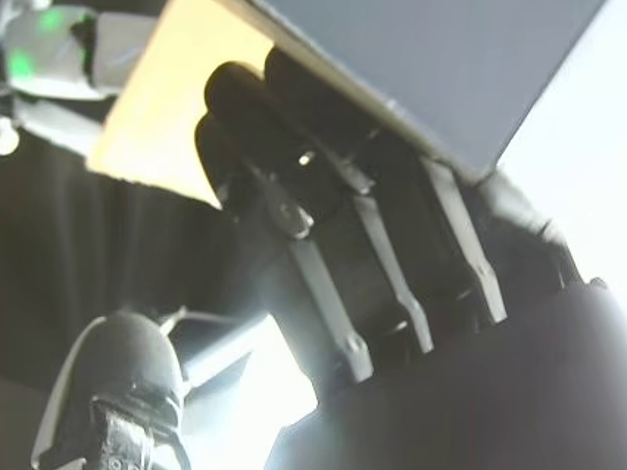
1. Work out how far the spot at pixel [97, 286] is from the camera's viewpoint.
roughly 87.0 cm
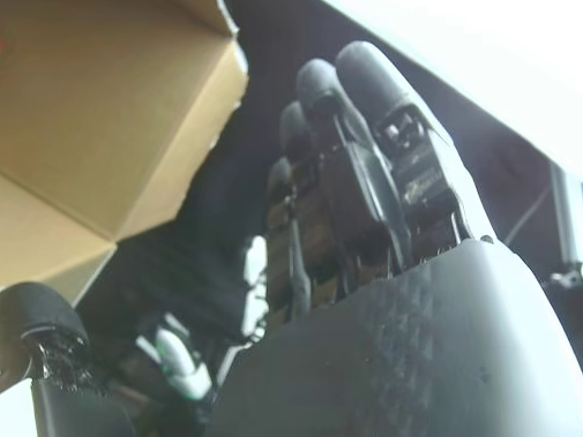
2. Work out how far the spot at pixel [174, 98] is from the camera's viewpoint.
roughly 22.6 cm
